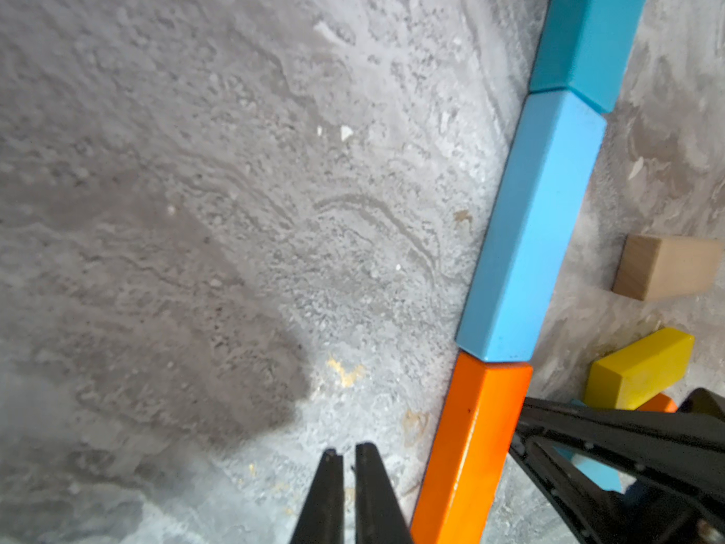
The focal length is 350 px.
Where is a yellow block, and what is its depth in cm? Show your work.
Location: (646, 367)
Opposite edges: (627, 346), (652, 397)
Apparent size = sqrt((652 - 627)^2 + (397 - 346)^2) = 57 px
True size ≈ 3.3 cm
Distance from the camera = focal length * true size / apparent size = 350 * 3.3 / 57 = 20.3 cm
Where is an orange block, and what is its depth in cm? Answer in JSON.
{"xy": [486, 395], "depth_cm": 12.6}
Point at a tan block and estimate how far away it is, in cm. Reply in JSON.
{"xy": [666, 265], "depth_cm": 17.3}
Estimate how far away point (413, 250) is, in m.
0.11
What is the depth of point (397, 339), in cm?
11.7
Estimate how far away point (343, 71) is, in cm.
8.7
